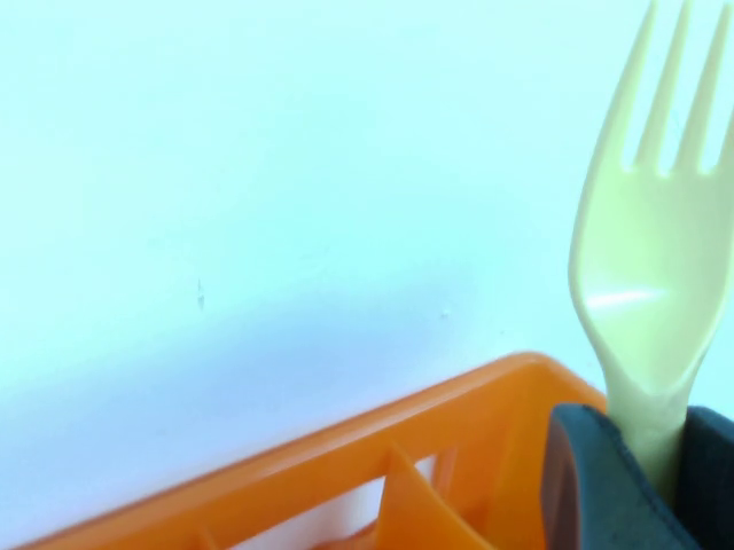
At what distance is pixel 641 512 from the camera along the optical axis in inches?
3.13

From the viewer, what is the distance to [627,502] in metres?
0.082

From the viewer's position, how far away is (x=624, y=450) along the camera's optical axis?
94 millimetres

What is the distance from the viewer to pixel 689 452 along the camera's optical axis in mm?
104

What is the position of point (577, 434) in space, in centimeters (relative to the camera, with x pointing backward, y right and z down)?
(-9.9, 3.1, 2.1)

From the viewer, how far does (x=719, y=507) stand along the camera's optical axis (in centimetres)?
9.5

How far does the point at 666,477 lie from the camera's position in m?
0.109

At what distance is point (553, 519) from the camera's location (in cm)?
10.7

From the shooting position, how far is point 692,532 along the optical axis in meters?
0.102
